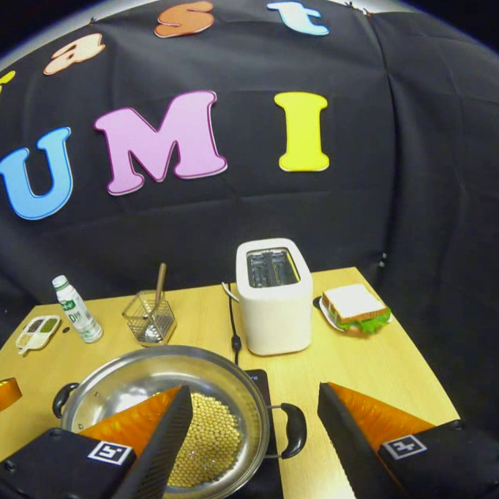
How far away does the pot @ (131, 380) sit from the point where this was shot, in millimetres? 322 mm
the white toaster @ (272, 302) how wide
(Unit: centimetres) 12.4 cm
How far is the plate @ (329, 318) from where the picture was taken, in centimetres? 53.5 cm
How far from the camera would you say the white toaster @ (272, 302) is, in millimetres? 398 mm
